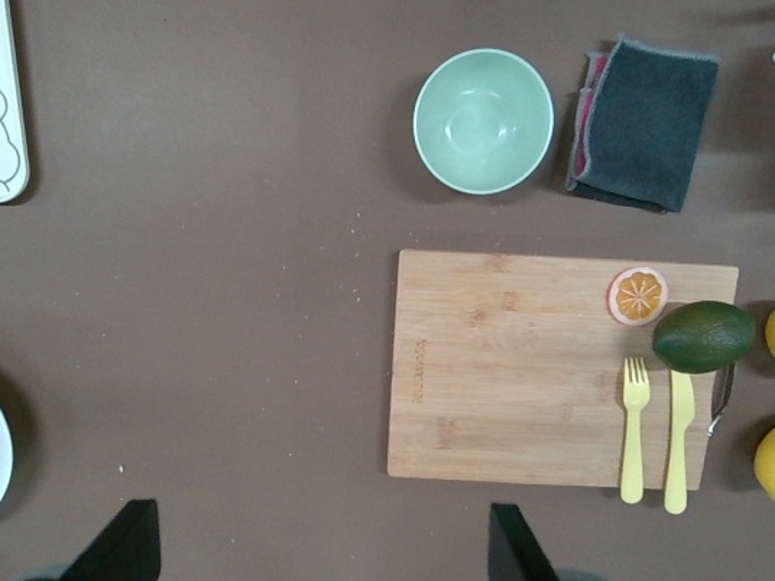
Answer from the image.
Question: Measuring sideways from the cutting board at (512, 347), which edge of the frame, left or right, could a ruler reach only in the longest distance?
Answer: left

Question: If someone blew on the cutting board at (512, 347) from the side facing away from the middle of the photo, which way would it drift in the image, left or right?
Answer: left

